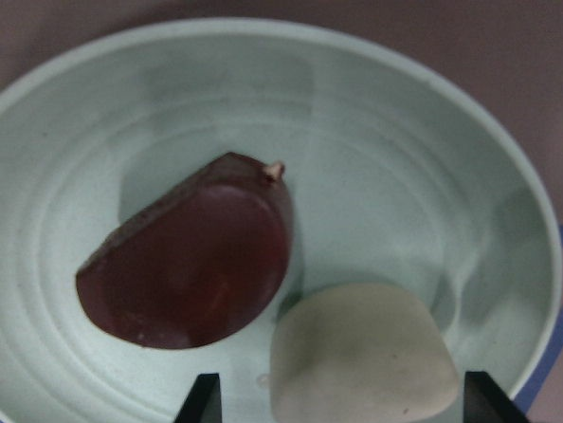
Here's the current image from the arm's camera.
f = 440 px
> Estimate the left/right move needed to align the gripper with the plate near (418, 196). [millimeters]
right by 24mm
> Relative to the claw's center line in the wrist camera, how far up or down is the plate in millimeters?
up by 70mm
